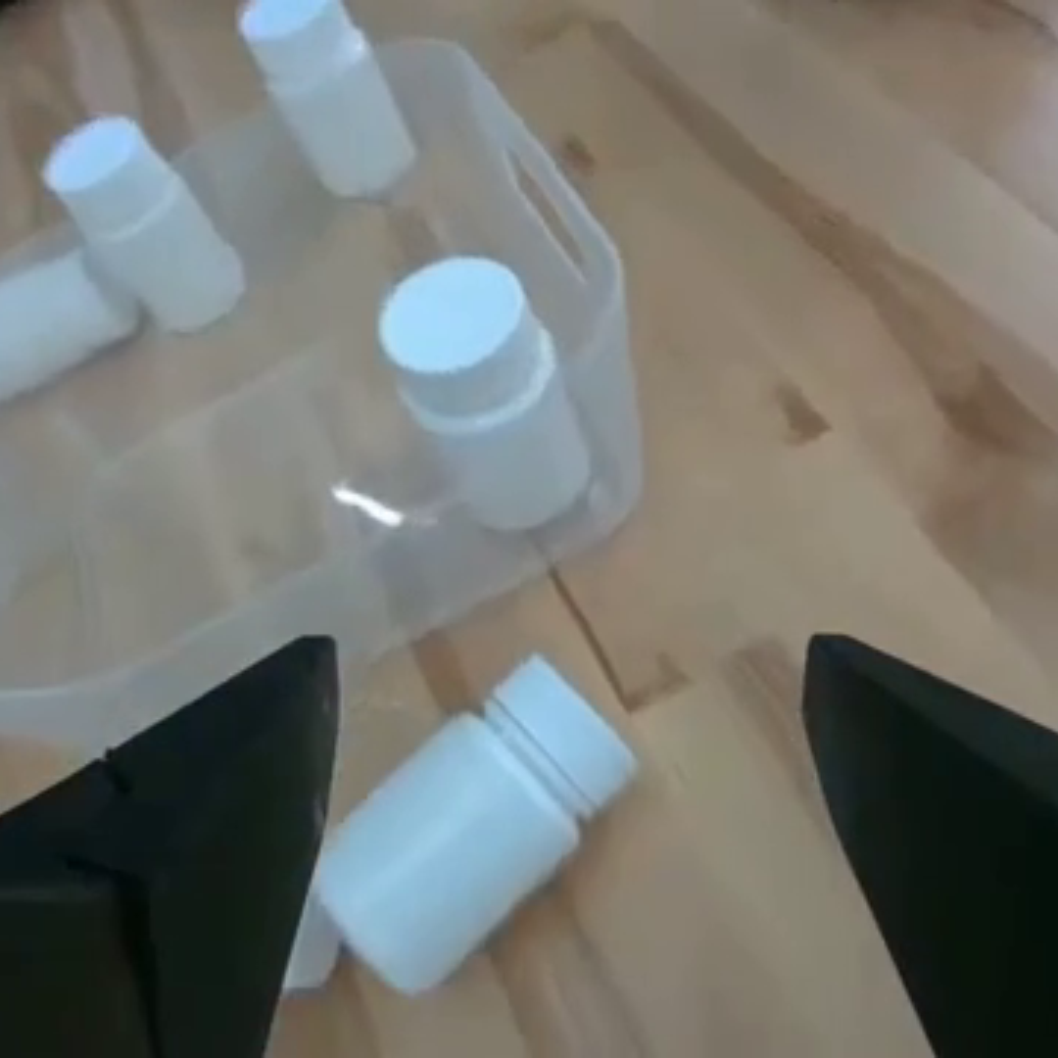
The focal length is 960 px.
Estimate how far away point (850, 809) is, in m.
0.103
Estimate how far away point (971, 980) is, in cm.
8.0
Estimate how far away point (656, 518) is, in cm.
26.8
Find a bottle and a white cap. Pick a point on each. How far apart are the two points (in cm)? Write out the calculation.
Bottle: at (459, 836), depth ≈ 20.1 cm
White cap: at (459, 327), depth ≈ 22.0 cm
Offset in the image plane ≈ 11.0 cm
Depth offset = 22.0 - 20.1 = 1.9 cm
Distance = sqrt(offset in the image plane^2 + depth offset^2) = sqrt(11.0^2 + 1.9^2) = 11.2 cm
